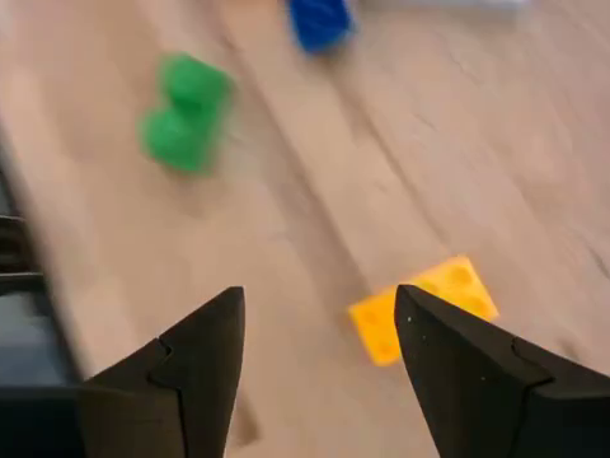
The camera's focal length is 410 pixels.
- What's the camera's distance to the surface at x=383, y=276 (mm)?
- 229 millimeters
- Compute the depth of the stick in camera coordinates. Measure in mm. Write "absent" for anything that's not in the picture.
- absent
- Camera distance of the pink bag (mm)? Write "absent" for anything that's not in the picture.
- absent
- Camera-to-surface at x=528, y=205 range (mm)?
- 222 millimeters
